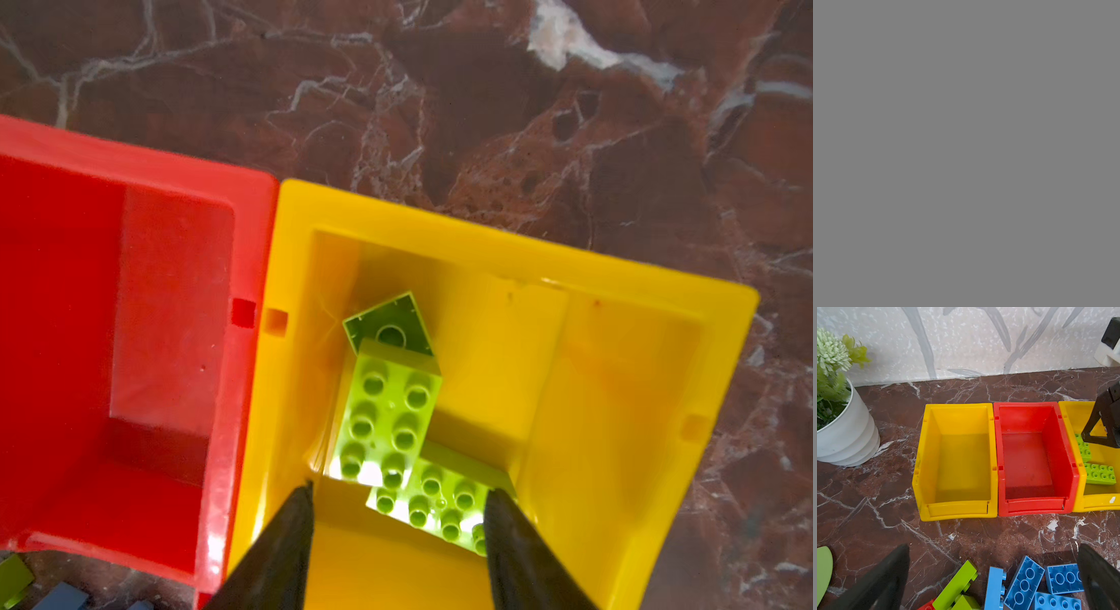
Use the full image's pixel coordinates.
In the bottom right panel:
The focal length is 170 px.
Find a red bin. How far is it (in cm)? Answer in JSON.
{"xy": [1036, 407], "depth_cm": 31.2}
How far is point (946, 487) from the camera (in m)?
0.317
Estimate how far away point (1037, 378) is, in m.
0.458
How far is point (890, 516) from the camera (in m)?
0.294
